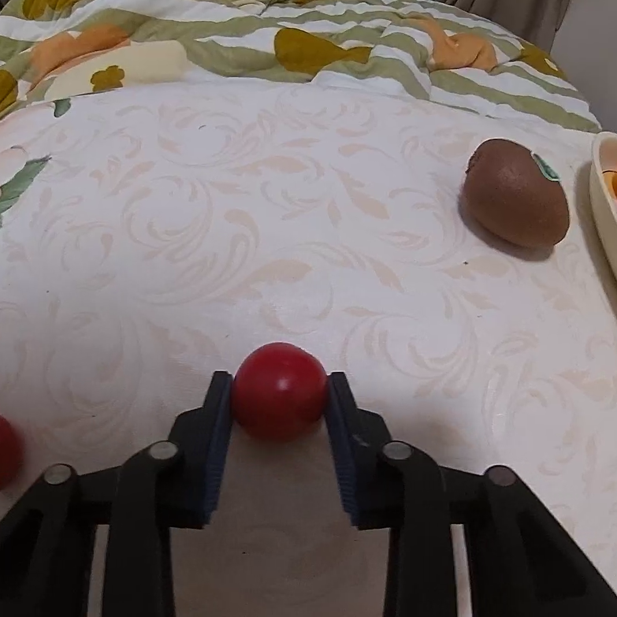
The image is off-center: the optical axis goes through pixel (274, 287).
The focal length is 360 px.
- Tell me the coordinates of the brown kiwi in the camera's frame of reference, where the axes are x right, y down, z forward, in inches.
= 4.1, -1.8, 5.0
